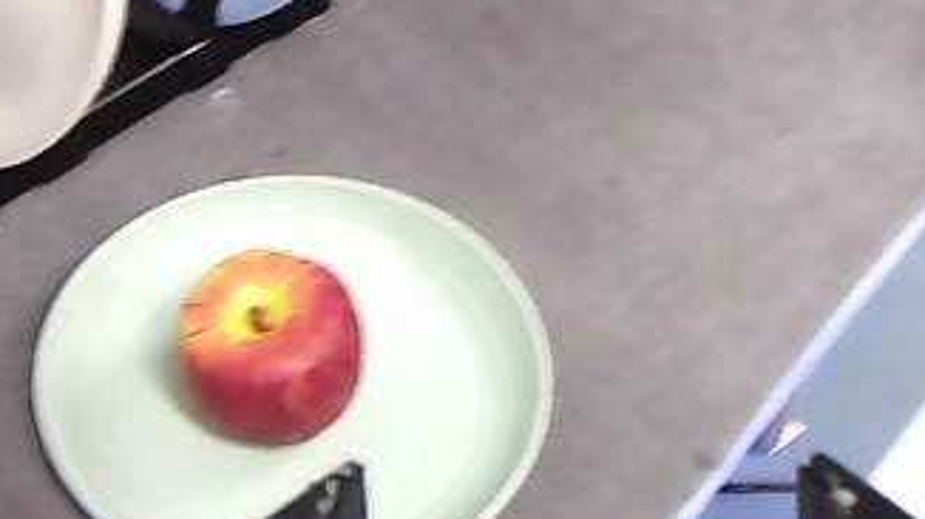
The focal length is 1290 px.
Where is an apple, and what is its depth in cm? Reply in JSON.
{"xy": [265, 338], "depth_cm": 48.0}
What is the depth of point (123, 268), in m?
0.54
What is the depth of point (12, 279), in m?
0.55
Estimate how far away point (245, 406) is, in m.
0.48
